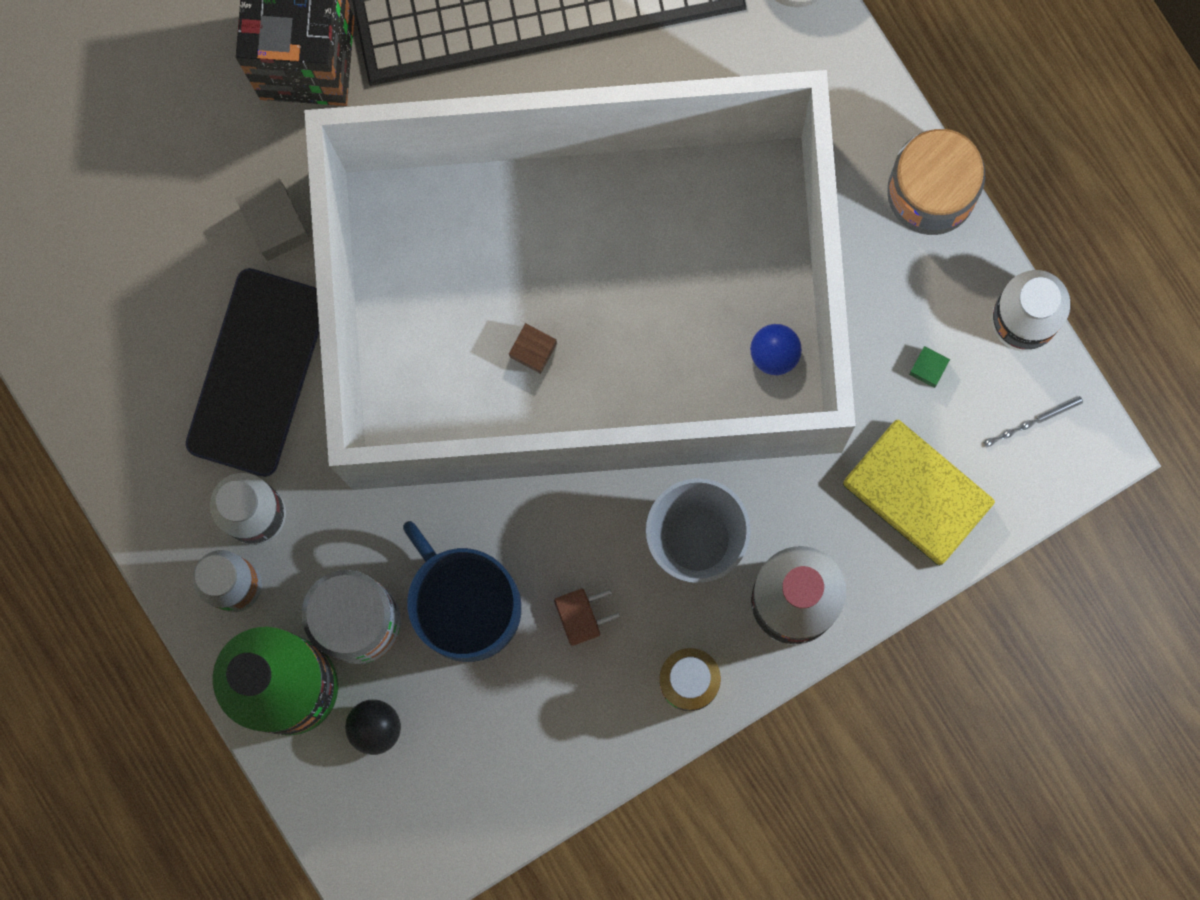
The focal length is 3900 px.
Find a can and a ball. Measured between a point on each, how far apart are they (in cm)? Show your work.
Can: pixel (351, 617), depth: about 289.6 cm
Ball: pixel (776, 349), depth: about 298.8 cm
Difference in the image plane: about 37.8 cm
Depth difference = 298.8 - 289.6 = 9.2 cm
Distance = sqrt(difference in the image plane^2 + depth difference^2) = sqrt(37.8^2 + 9.2^2) = 38.9 cm
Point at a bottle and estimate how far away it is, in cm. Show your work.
Pixel: (227, 581)
Edge pixels: (214, 606), (239, 556)
Size in the image = sqrt((239 - 214)^2 + (606 - 556)^2) = 56 px
Actual size: about 4.2 cm
Depth = focal length * actual size / size in the image = 3900 * 4.2 / 56 = 292.5 cm
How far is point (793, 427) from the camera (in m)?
2.804
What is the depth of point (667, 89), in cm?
282.8
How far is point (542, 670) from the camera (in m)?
3.012
